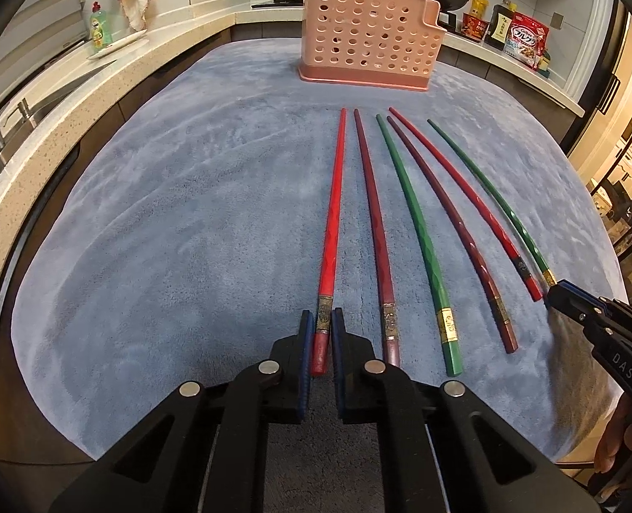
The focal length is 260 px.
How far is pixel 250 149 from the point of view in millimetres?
193

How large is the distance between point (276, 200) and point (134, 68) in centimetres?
35.2

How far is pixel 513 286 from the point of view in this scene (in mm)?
148

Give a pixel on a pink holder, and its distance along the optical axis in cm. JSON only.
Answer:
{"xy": [369, 35], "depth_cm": 21.8}

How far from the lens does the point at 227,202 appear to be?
0.543 ft

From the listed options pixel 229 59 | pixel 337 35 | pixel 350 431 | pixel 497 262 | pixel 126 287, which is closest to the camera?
pixel 350 431

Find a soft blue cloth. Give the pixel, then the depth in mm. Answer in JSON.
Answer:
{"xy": [174, 229], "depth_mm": 152}

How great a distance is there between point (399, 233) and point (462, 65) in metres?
0.799

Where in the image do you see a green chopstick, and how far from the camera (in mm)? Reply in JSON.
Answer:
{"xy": [417, 215], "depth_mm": 167}

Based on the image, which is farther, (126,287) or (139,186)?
(139,186)

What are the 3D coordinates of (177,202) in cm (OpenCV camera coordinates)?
(-9.9, -3.8, 16.3)

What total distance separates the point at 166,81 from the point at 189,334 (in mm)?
465

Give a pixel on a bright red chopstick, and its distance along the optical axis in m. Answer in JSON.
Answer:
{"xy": [336, 195], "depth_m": 0.172}

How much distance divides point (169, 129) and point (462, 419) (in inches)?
11.76

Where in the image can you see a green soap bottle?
(100, 29)

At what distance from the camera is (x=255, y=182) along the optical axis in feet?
0.577

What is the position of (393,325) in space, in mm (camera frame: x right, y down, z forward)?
(41, 36, 129)

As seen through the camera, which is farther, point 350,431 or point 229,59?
point 229,59

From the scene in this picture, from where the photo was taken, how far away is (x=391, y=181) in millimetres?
186

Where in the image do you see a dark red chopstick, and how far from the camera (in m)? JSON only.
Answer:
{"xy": [374, 212], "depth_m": 0.166}

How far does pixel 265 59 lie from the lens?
0.318 m

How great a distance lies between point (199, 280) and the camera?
138 millimetres

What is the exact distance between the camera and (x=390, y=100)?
262mm
